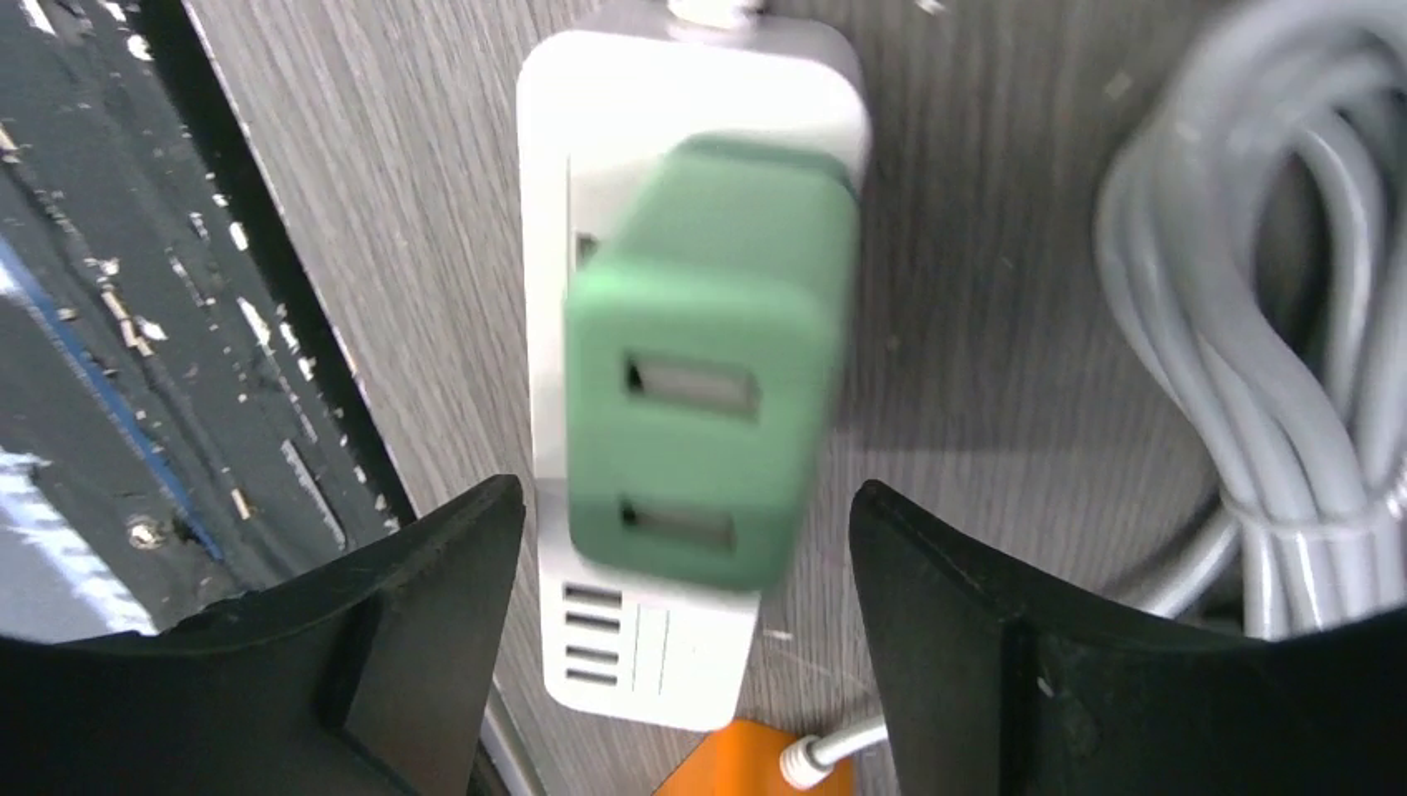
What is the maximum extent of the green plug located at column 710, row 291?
5.3 cm.
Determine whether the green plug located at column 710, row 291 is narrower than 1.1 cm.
Nope.
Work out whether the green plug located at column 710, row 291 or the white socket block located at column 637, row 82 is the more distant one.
The white socket block.
